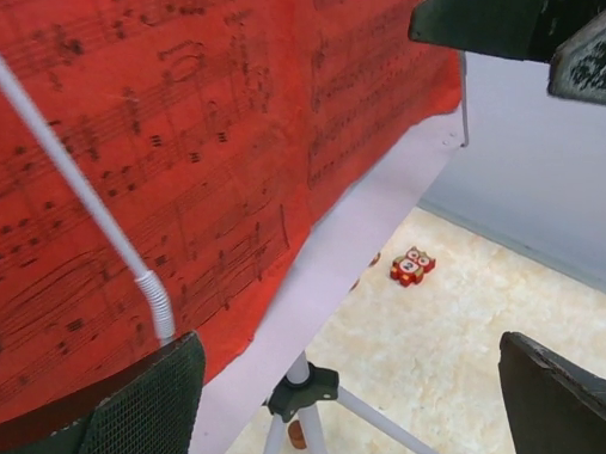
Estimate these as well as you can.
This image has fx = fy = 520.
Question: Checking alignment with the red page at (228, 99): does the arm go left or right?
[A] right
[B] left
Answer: [B] left

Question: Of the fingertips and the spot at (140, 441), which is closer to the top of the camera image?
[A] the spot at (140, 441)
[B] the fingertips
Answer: [B] the fingertips

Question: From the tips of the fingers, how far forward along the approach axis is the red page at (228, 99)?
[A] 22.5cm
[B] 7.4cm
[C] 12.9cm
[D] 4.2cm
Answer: [B] 7.4cm

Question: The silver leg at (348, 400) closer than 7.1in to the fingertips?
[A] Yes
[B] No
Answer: [B] No

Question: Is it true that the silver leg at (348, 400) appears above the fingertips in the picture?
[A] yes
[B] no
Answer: [B] no

